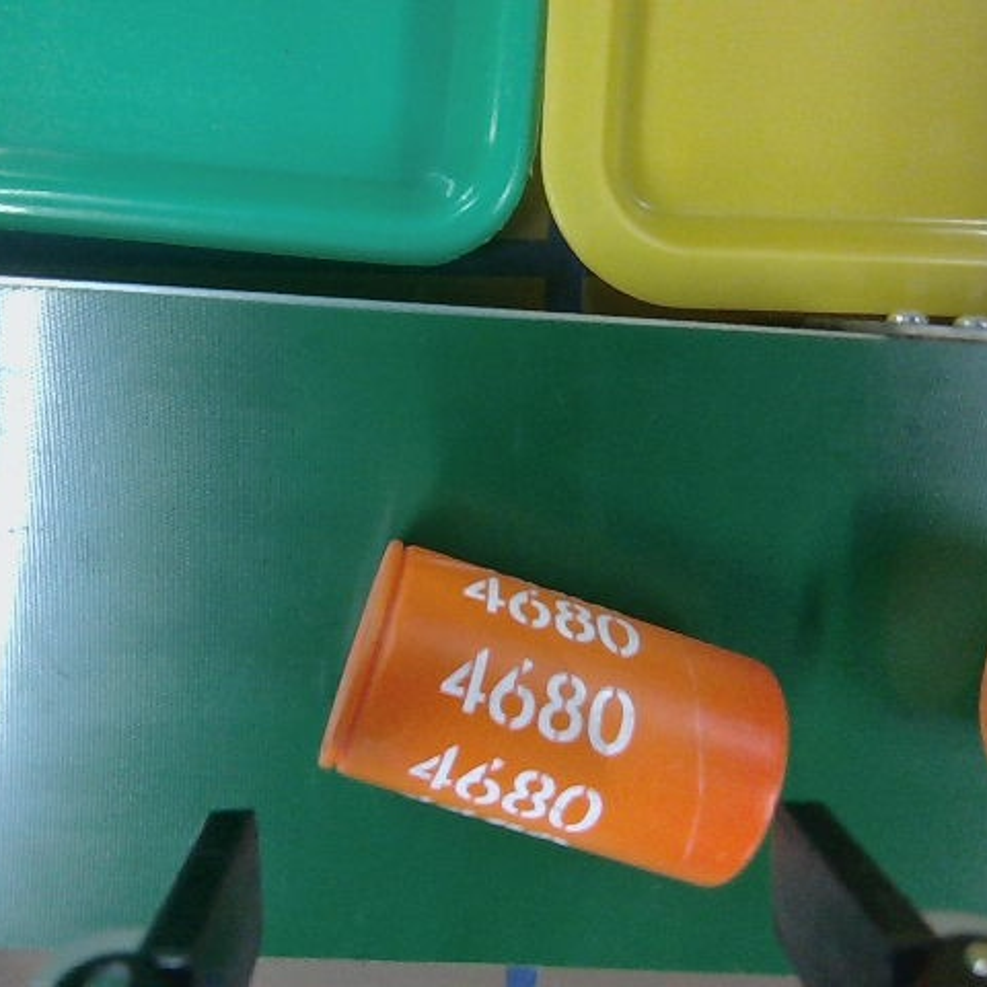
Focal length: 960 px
Prompt: If the yellow tray at pixel (780,155) were dragged vertically to the bottom of the photo, would the bottom-right quarter contain it?
Response: yes

Prompt: As a diptych made by cutting this image in two, which panel omits the part of the green tray at pixel (319,128), left or right?
Response: right

